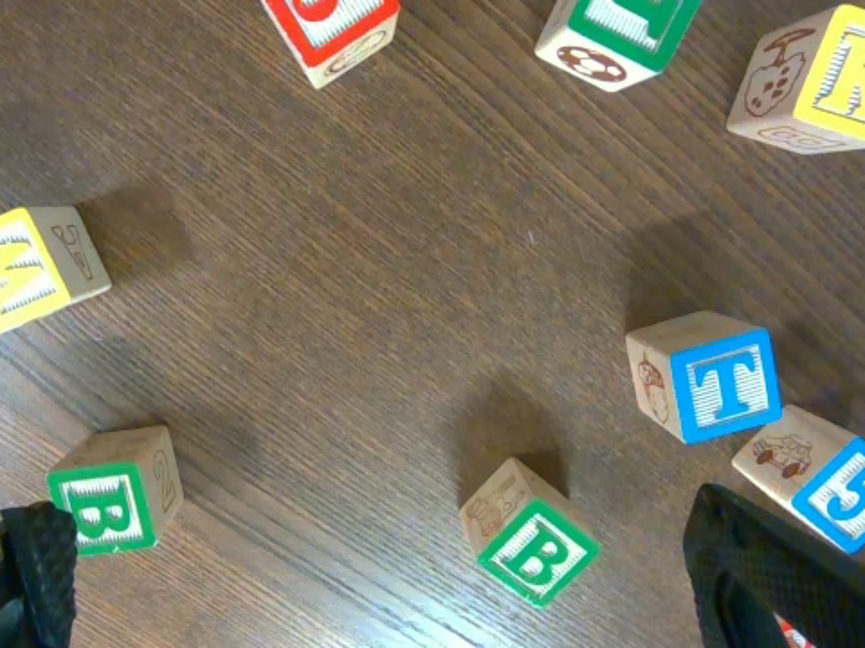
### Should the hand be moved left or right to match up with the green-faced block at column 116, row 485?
The green-faced block at column 116, row 485? left.

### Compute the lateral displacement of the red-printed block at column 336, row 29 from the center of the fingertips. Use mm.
I'd say 6 mm to the left.

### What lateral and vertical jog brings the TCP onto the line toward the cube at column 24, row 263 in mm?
Slide 97 mm to the left and 14 mm up.

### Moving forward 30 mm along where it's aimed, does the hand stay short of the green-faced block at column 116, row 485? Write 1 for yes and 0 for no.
1

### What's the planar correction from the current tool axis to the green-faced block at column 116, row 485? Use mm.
In the gripper's own frame, pointing the fingers straight at the green-faced block at column 116, row 485 calls for a shift of 76 mm to the left and 52 mm down.

